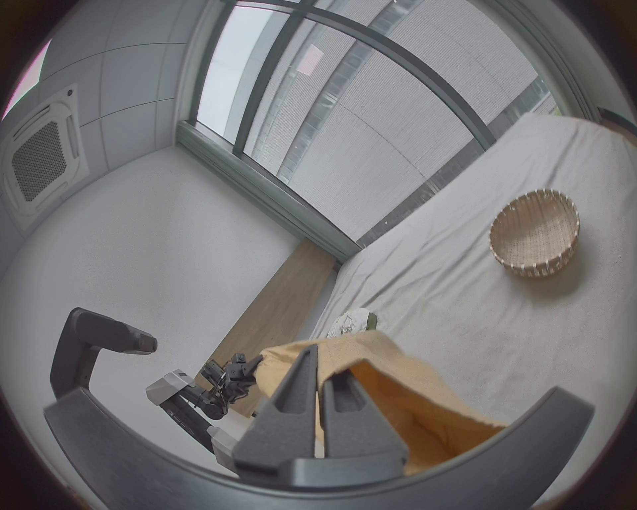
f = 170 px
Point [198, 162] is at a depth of 160.5 centimetres.
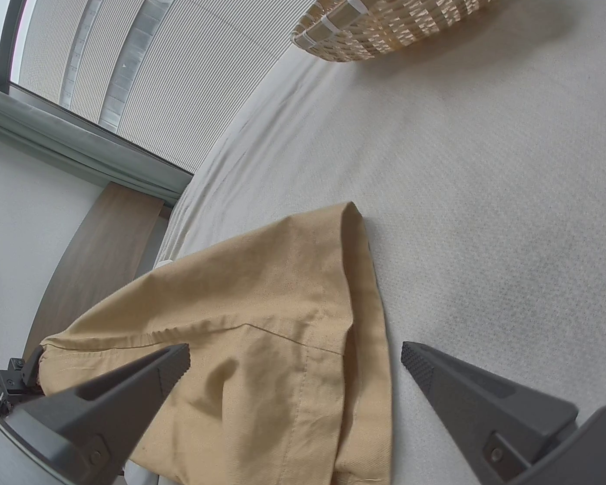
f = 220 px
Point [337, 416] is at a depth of 9.4 centimetres.
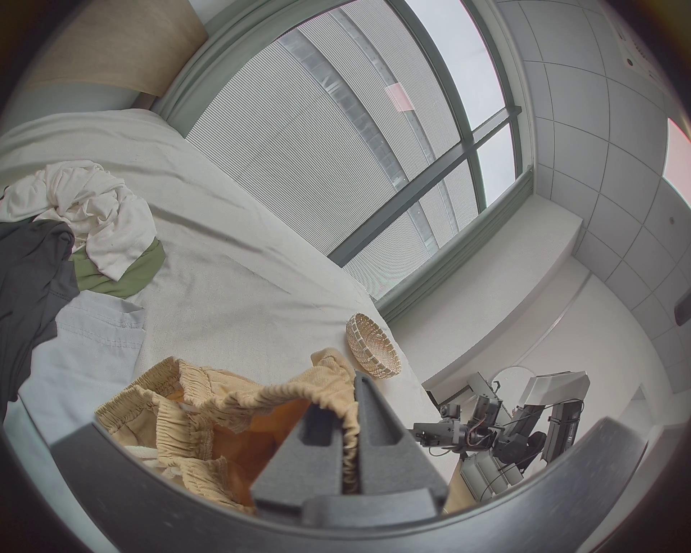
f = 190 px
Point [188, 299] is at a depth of 27.1 centimetres.
